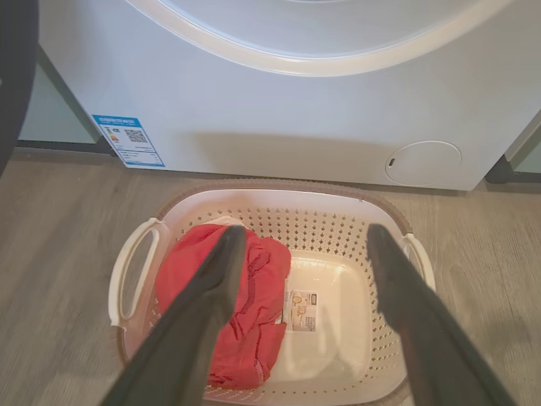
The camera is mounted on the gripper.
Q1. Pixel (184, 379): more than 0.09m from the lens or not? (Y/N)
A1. N.

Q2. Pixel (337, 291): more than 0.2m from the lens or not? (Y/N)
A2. Y.

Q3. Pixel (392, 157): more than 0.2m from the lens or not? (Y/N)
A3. Y.

